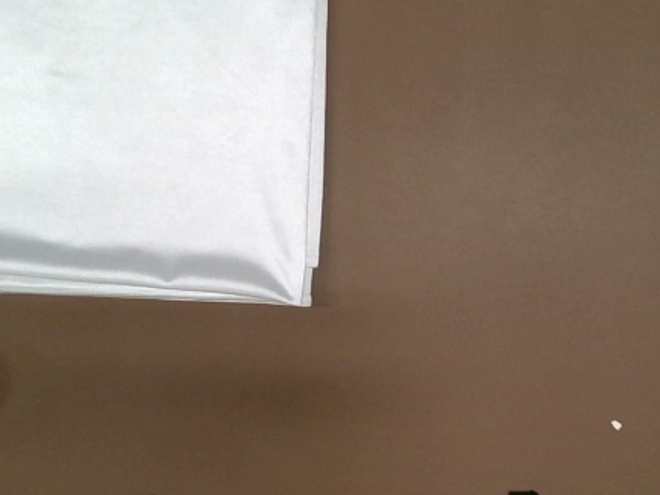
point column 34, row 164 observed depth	61 cm
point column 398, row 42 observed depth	57 cm
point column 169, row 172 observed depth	59 cm
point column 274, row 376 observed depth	59 cm
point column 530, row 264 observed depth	56 cm
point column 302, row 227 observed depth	57 cm
